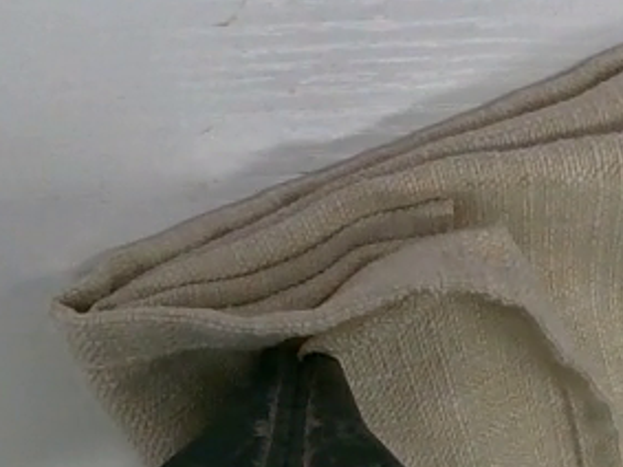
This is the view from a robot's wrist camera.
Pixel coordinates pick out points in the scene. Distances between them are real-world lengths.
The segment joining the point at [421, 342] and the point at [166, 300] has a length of 4.5 centimeters.
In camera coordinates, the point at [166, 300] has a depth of 13.7 centimeters.
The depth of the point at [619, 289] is 15.9 centimeters.
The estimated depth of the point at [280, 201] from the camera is 14.1 centimeters.
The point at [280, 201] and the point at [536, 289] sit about 4.7 centimeters from each other.
